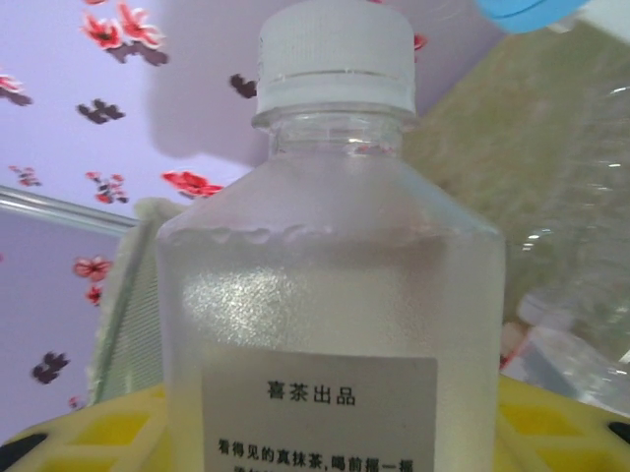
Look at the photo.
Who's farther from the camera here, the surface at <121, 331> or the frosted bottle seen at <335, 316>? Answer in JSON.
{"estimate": "surface at <121, 331>"}
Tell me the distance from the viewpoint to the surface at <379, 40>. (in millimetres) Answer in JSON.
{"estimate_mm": 71}
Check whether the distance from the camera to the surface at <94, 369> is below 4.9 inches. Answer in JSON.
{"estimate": false}
